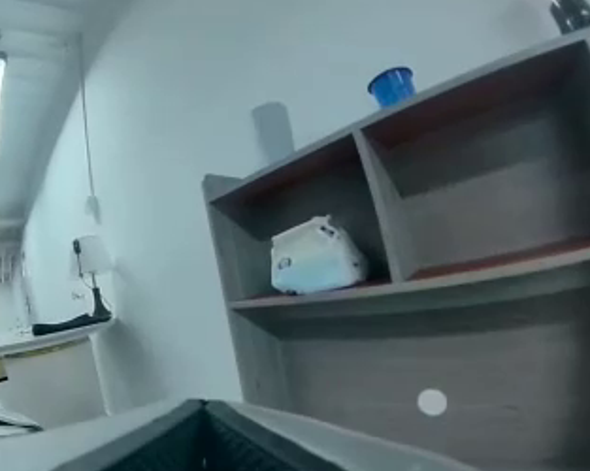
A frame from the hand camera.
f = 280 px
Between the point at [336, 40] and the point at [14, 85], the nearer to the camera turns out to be the point at [336, 40].
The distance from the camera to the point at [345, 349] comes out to 534 millimetres.
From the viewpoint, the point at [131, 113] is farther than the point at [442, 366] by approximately 518 millimetres.
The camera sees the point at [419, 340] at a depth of 465 millimetres.
